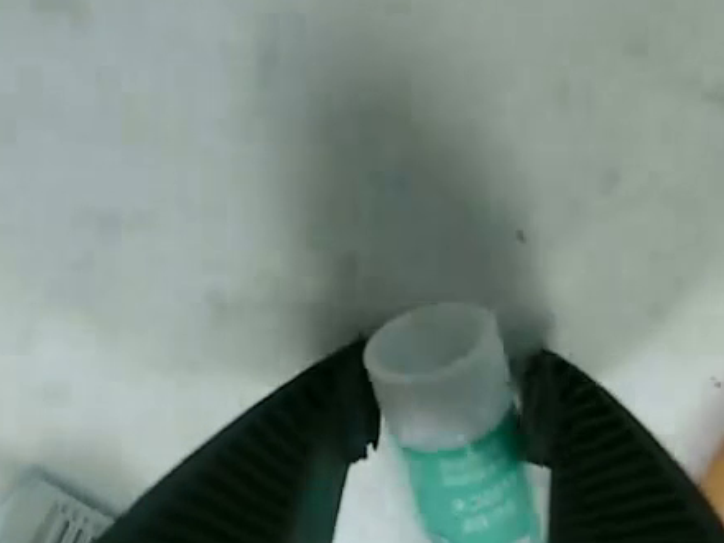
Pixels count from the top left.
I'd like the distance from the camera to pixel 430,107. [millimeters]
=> 122mm.
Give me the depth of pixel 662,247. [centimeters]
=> 13.5cm.
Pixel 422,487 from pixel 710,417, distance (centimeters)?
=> 6.6cm.
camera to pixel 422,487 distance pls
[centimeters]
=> 13.4cm.
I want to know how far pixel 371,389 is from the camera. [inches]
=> 5.1in.
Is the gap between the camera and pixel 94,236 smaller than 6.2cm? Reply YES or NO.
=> NO.
